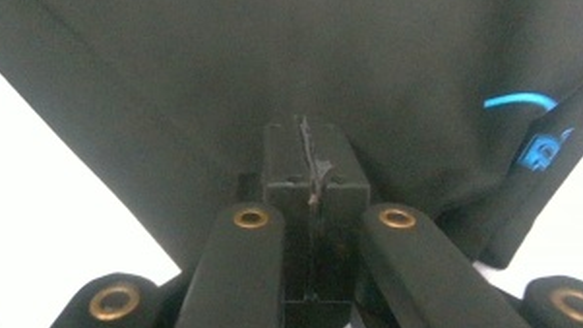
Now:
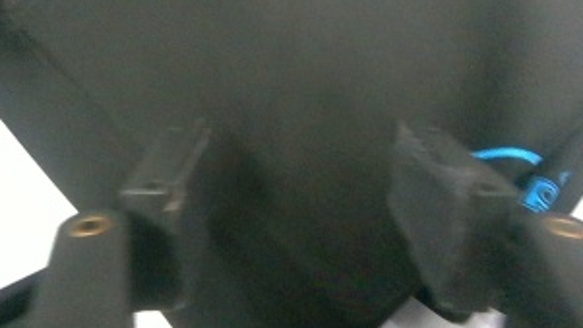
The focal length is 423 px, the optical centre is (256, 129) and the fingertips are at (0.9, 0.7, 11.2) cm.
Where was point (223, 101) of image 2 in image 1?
[236, 54]
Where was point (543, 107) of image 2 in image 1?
[560, 53]
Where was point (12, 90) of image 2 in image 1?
[13, 45]
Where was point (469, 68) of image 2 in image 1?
[487, 14]
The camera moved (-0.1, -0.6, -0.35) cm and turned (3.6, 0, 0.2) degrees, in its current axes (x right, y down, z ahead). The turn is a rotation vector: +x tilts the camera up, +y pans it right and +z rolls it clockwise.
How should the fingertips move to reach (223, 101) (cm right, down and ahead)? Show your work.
Match in image 1: (236, 54)
Lens distortion: small
Without the rotation = (236, 54) rotated by (-3.6, 0, -0.2) degrees = (236, 81)
Parallax in y = 81 - 101 = -20 px
Pixels from centre = 81 - 129 = -48 px
Depth = (focal length · move down - pixels from centre · move ahead) / parallax = (423 · (-0.6) - (-48) · (-0.35)) / (-20) = (-253.8 - 16.8) / (-20) = -270.6 / (-20) = 13.5 cm
Right of the camera = (x - centre x) · depth / focal length = (223 - 256) · 13.5 / 423 = -1.1 cm
Down from the camera = (y - centre y) · depth / focal length = (101 - 129) · 13.5 / 423 = -0.9 cm
From the fingertips = (right, down, depth) - fingertips = (-1.1, -0.9, 13.5) - (0.9, 0.7, 11.2) = (-2.0, -1.6, 2.3) cm
Between the fingers? no
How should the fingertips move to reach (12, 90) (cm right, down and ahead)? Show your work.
Match in image 1: (13, 45)
Lens distortion: small
Without the rotation = (13, 45) rotated by (-3.6, 0, -0.2) degrees = (15, 73)
Parallax in y = 73 - 90 = -17 px
Pixels from centre = 73 - 129 = -56 px
Depth = (focal length · move down - pixels from centre · move ahead) / parallax = (423 · (-0.6) - (-56) · (-0.35)) / (-17) = (-253.8 - 19.6) / (-17) = -273.4 / (-17) = 16.1 cm
Right of the camera = (x - centre x) · depth / focal length = (12 - 256) · 16.1 / 423 = -9.3 cm
Down from the camera = (y - centre y) · depth / focal length = (90 - 129) · 16.1 / 423 = -1.5 cm
From the fingertips = (right, down, depth) - fingertips = (-9.3, -1.5, 16.1) - (0.9, 0.7, 11.2) = (-10.2, -2.2, 4.9) cm
Between the fingers? no
